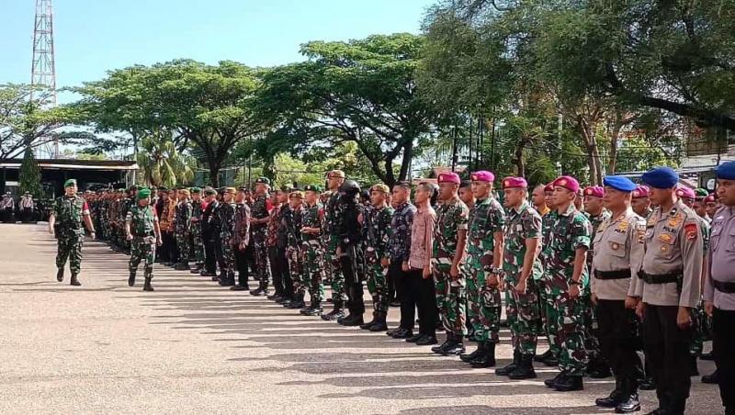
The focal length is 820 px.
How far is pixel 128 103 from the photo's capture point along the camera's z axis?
42875 millimetres

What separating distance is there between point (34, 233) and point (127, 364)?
30.1m

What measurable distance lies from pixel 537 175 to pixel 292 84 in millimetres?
10118

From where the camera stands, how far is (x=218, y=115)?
40875 millimetres

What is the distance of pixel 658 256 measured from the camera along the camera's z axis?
19.5 ft

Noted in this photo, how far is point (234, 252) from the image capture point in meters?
15.1

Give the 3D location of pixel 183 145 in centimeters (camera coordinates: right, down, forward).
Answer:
(-1121, -377, 5019)

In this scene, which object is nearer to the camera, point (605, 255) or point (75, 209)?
point (605, 255)

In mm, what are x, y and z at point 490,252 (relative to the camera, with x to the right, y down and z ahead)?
(1193, 434, 8023)

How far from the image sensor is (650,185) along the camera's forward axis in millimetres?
6047

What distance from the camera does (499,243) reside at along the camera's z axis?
7957 millimetres

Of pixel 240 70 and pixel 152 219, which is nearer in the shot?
pixel 152 219

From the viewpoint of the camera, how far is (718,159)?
1619cm

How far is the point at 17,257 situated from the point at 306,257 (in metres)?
12.8

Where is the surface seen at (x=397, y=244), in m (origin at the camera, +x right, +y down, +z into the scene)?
(0.35, 0.44, 9.69)

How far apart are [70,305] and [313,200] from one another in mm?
3889

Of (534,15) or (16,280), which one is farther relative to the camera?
(534,15)

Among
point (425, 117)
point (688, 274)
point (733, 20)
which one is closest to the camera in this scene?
point (688, 274)

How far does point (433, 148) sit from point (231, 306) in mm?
20446

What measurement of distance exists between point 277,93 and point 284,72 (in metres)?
0.90

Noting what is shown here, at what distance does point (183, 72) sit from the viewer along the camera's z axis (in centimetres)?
4338

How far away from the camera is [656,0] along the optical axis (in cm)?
1598

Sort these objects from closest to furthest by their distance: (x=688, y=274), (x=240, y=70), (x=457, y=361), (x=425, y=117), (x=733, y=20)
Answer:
1. (x=688, y=274)
2. (x=457, y=361)
3. (x=733, y=20)
4. (x=425, y=117)
5. (x=240, y=70)
